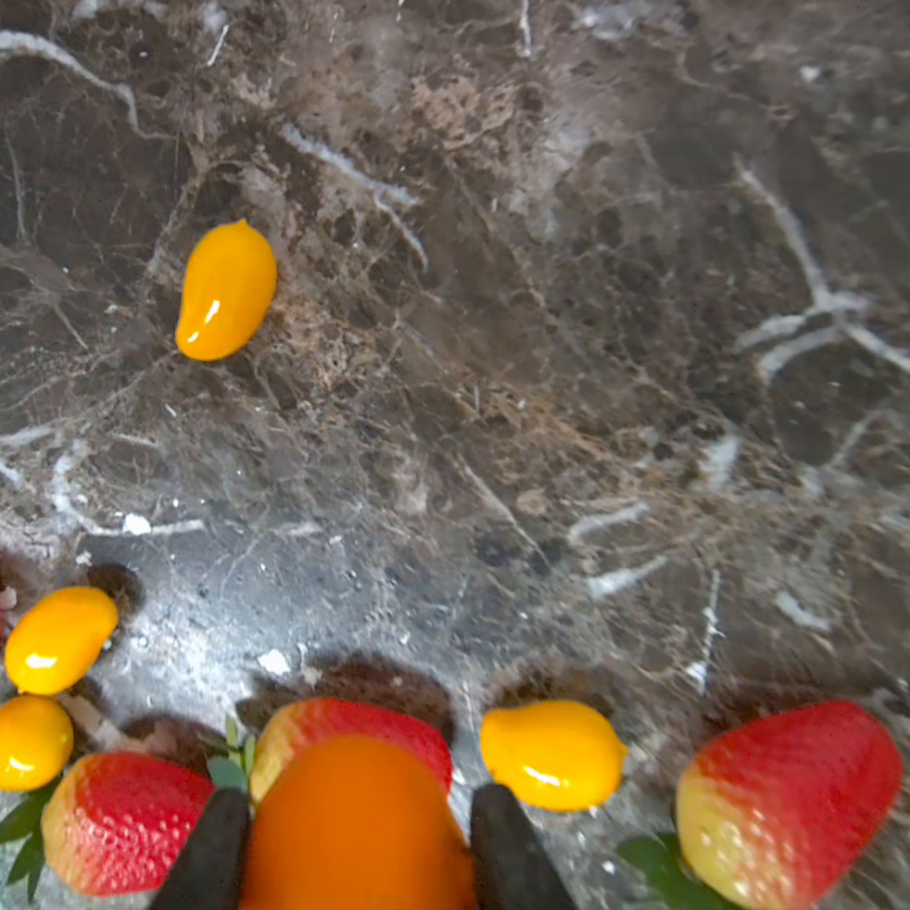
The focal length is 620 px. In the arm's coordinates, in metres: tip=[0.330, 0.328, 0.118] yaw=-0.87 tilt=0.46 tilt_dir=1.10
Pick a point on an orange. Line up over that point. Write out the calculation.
Orange: at (359, 878)
Going straight down, the gripper lands at: (359, 823)
Gap right in the image ≈ 0.003 m
Gap up in the image ≈ 0.005 m, after correcting for the viewing angle (in raw pixels, the point is below the landing spot)
Image right, in the arm's axes = (cos(yaw), sin(yaw)) = (cos(-0.87), sin(-0.87)) = (0.645, -0.764)
Image up, in the arm's axes = (-sin(yaw), cos(yaw)) = (0.764, 0.645)
Move = gap right * image right + gap up * image up = 0.003 * (0.645, -0.764) + 0.005 * (0.764, 0.645) = (0.006, 0.001) m
New position = tip + move = (0.330, 0.328) + (0.006, 0.001) = (0.336, 0.329) m
Length of the move = sqrt(0.006^2 + 0.001^2) = 0.006 m
Lined up already (within 0.02 m)? 0.006 < 0.02, so yes
